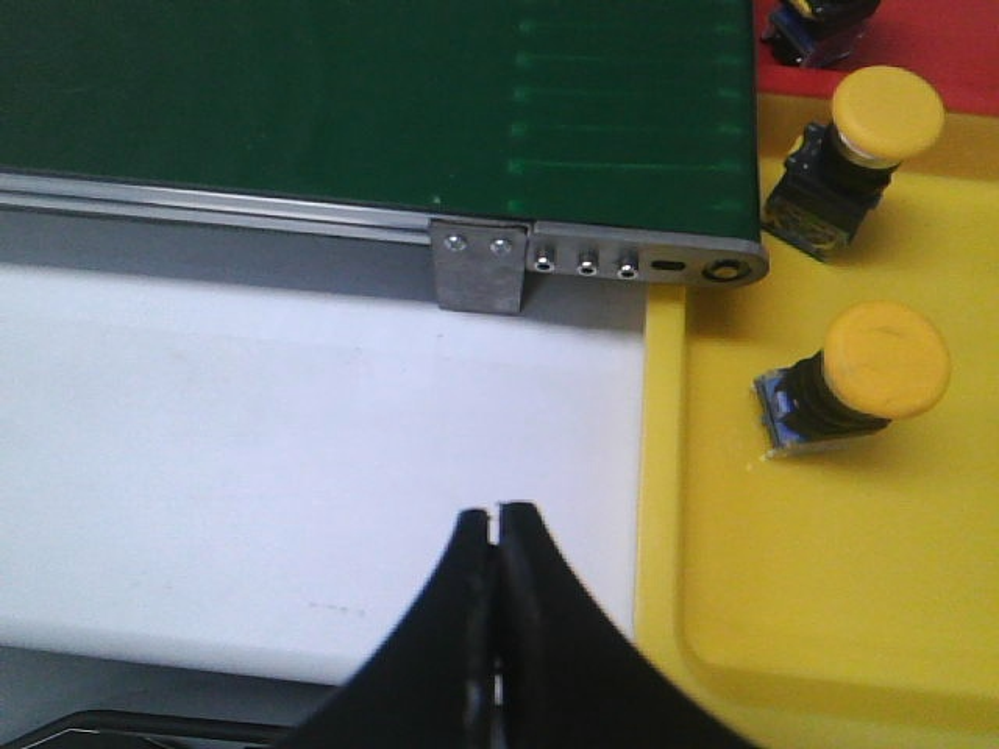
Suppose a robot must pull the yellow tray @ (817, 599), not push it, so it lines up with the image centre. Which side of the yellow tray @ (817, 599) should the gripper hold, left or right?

left

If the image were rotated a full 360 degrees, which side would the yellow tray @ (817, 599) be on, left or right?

right

